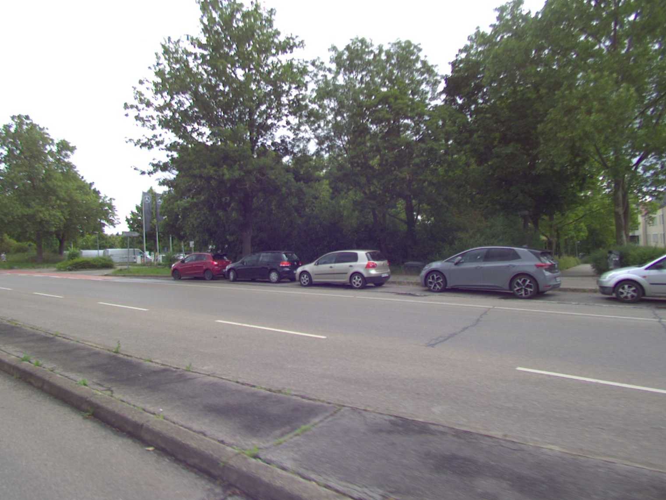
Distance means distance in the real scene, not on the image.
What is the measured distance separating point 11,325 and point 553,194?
97.5 feet

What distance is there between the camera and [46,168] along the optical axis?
155ft

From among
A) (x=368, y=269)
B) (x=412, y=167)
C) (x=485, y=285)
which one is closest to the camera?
(x=485, y=285)

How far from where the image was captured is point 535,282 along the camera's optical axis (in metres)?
13.4

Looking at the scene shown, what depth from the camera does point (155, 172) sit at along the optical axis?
22.0 m

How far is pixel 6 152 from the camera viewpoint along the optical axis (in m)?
45.2

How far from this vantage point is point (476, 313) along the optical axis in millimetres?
10499

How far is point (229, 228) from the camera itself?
24.3 meters

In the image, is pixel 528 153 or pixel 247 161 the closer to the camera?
pixel 247 161

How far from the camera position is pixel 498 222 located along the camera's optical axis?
26.8m

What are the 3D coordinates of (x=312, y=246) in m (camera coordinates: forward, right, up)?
(30.83, -1.47, 0.27)

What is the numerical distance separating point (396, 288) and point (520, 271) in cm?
573

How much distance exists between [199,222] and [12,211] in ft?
80.6

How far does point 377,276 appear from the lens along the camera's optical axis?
54.7 ft

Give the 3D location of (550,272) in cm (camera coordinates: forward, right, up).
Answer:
(1352, 638, -64)

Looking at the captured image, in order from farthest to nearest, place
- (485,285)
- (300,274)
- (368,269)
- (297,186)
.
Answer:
1. (297,186)
2. (300,274)
3. (368,269)
4. (485,285)

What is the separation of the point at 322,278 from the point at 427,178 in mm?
8952

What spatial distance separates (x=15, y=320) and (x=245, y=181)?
1406cm

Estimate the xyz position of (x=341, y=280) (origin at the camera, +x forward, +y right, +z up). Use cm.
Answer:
(1716, 30, -114)

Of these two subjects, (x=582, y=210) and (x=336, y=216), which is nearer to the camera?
(x=336, y=216)

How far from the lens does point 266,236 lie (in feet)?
124

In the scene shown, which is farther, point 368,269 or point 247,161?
point 247,161

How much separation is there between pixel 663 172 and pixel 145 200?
149 feet
